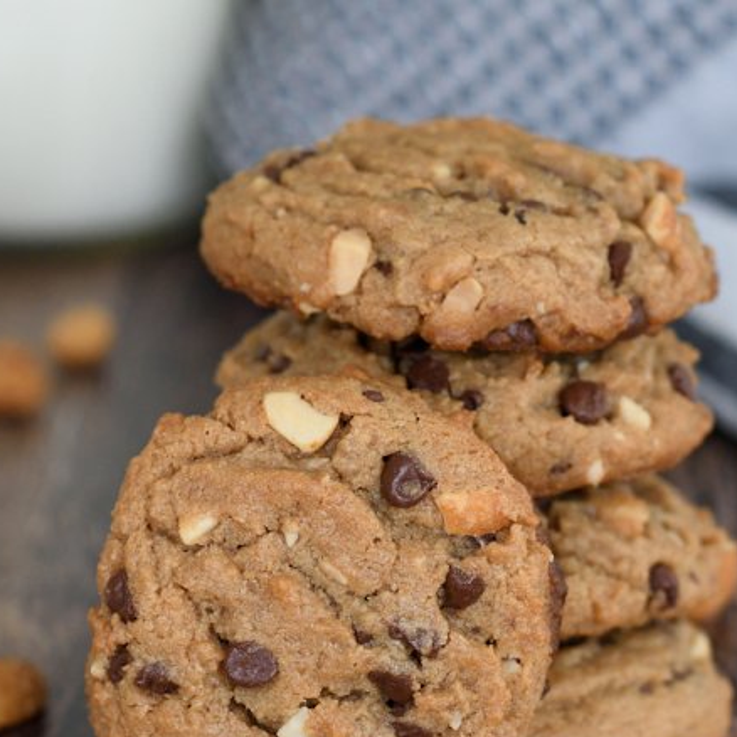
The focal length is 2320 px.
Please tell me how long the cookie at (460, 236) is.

7.3 cm

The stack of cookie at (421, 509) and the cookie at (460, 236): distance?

3.9 cm

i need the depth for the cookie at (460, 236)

32.6 cm

